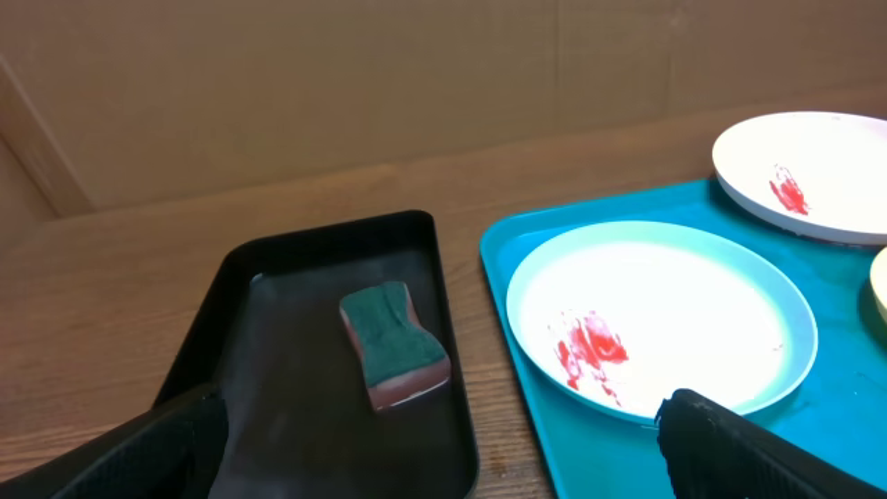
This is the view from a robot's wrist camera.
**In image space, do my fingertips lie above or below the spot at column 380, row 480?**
Above.

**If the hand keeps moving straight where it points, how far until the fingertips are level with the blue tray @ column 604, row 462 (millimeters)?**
Roughly 95 mm.

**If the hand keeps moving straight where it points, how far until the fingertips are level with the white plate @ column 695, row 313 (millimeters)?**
Roughly 188 mm.

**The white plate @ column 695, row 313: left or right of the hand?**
Right.

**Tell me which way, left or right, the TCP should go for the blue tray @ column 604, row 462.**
Right.

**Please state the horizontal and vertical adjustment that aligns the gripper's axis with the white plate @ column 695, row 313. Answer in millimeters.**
Right 172 mm / down 103 mm.

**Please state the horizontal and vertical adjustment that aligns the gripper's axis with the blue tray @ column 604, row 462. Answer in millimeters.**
Right 85 mm / down 134 mm.

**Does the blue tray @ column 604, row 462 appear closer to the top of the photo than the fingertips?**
No.

